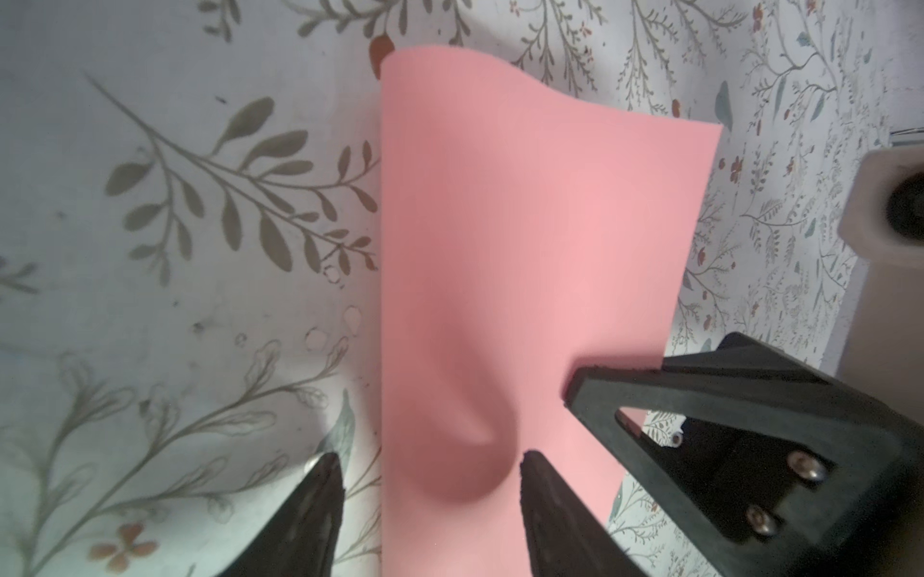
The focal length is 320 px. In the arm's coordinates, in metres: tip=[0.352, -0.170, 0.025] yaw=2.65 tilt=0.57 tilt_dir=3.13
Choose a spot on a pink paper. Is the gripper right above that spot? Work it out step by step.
Pink paper: at (544, 191)
Going straight down, the gripper lands at: (406, 437)
Offset right in the picture ≈ 0.038 m
Offset up in the picture ≈ 0.075 m
Picture right, in the arm's axes = (cos(yaw), sin(yaw)) = (cos(2.65), sin(2.65)) = (-0.882, 0.472)
Picture up, in the arm's axes = (-sin(yaw), cos(yaw)) = (-0.472, -0.882)
Move = offset right * picture right + offset up * picture up = 0.038 * (-0.882, 0.472) + 0.075 * (-0.472, -0.882) = (-0.069, -0.048) m
Target = tip + move = (0.352, -0.170) + (-0.069, -0.048) = (0.283, -0.218) m
Length of the move = sqrt((-0.069)^2 + (-0.048)^2) = 0.084 m
Lined up (within 0.02 m)? 0.084 >= 0.02, so no
